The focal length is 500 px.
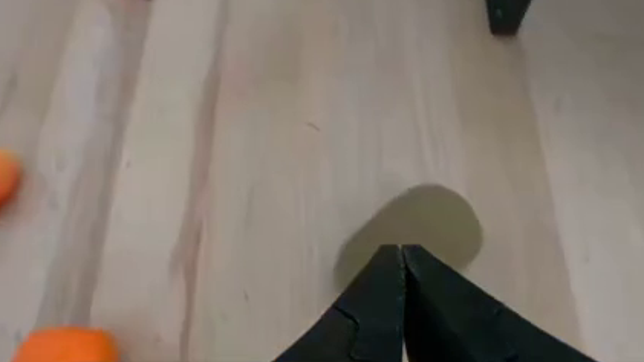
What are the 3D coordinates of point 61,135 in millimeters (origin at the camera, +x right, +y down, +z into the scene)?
(-143, -25, 279)

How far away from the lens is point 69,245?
25.2cm

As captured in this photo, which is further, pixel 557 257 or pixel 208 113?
pixel 208 113

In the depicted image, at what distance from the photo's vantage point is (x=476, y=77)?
29.8 cm

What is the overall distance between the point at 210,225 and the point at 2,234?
0.10 m

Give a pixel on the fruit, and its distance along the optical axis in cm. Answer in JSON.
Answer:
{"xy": [63, 352], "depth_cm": 20.5}

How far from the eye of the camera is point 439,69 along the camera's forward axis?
30.1 centimetres

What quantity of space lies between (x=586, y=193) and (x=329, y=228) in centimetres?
14.4

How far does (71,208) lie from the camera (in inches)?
10.26

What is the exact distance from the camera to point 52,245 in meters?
0.25

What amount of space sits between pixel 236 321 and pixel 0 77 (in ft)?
0.66

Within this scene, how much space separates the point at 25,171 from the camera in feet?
0.88

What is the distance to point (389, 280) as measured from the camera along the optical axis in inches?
3.34

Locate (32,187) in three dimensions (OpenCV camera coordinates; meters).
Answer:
(-0.151, 0.003, 0.266)

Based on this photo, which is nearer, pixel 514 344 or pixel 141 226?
pixel 514 344

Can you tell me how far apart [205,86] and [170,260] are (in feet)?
0.34

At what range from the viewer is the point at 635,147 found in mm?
278

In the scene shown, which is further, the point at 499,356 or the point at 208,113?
the point at 208,113
